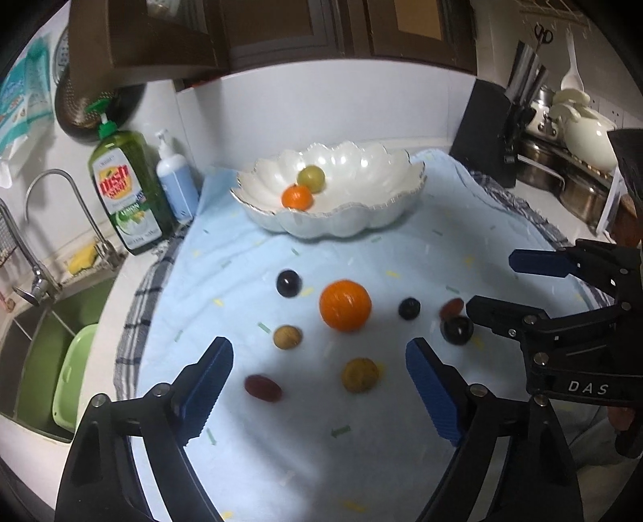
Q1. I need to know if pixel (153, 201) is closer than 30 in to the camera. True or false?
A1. True.

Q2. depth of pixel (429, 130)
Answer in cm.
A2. 48 cm.

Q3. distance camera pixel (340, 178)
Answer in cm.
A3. 43 cm.

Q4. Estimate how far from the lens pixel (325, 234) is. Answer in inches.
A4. 11 in.

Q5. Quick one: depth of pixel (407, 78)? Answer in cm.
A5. 38 cm.

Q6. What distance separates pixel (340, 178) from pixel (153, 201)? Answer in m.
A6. 0.34 m.

